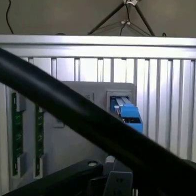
Prompt: What's the camera depth reading for the disk located at (128, 111), in inches?
Response: ~6.8 inches

Prompt: How far is the grey stand located at (76, 145) to the disk located at (128, 111), in inches?
Response: ~7.6 inches

Prompt: Out of the spot at (40, 188) and the grey stand located at (76, 145), which is closer in?
Response: the spot at (40, 188)

